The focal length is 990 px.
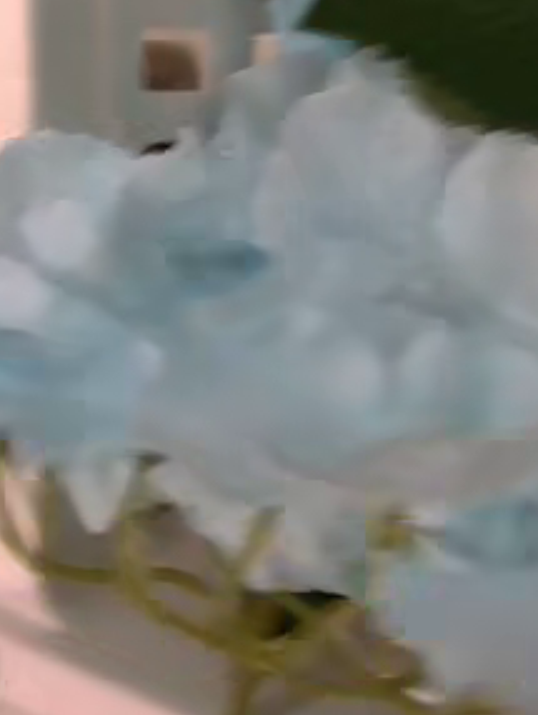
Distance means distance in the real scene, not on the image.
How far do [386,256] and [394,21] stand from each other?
0.035 meters

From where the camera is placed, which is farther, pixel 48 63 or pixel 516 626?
pixel 48 63

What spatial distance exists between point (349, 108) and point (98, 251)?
1.65 inches

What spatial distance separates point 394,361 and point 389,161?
0.033 m

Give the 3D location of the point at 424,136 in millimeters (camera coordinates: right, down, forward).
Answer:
(23, -33, 144)

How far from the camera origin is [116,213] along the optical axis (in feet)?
0.468

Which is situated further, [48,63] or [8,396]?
[48,63]

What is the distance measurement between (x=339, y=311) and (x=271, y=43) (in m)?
0.129

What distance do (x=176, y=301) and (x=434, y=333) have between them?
36 millimetres

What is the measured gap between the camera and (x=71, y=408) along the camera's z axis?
144 mm

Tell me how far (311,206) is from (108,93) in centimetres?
7.9

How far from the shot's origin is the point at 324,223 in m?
0.141

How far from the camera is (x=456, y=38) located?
0.462 feet

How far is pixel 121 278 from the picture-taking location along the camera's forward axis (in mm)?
143

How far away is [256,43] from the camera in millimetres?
235

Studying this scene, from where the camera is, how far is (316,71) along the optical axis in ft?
0.471

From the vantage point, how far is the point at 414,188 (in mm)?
146

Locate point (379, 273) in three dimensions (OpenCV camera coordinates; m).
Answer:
(0.016, -0.012, 0.141)

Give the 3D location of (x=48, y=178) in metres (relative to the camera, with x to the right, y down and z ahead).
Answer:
(-0.036, -0.029, 0.158)

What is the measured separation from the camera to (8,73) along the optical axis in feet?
0.613
